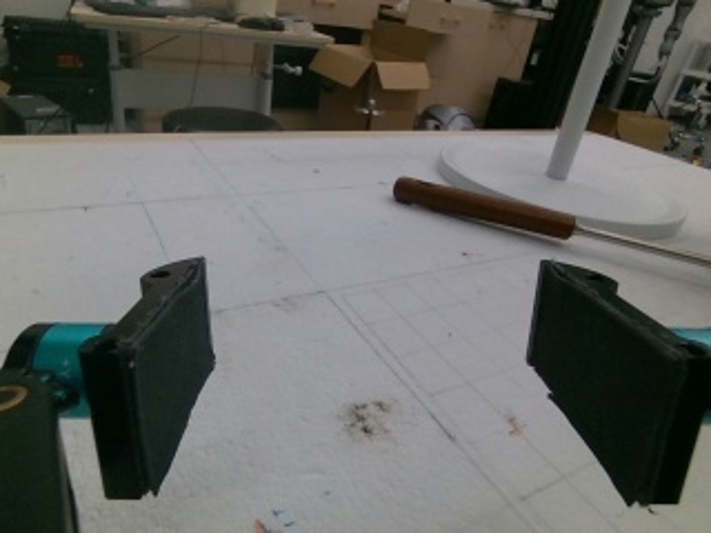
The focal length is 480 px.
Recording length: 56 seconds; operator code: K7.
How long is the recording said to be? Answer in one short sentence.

The recording is 56 seconds long.

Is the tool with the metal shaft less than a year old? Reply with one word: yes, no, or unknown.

Unknown

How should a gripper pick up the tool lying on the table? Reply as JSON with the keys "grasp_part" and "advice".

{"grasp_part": "wooden handle", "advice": "Close the jaws across the handle and lift slowly, keeping clear of the white stand."}

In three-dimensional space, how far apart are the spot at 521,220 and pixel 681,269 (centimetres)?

approx. 10.8 centimeters

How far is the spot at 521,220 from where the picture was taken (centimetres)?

approx. 33.4 centimeters

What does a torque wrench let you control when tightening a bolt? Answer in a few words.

How much torque is applied

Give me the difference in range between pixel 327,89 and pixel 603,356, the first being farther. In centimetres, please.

approx. 224.6 centimeters

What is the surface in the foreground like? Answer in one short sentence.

It is a white tabletop with faint drawn lines and some dark smudges.

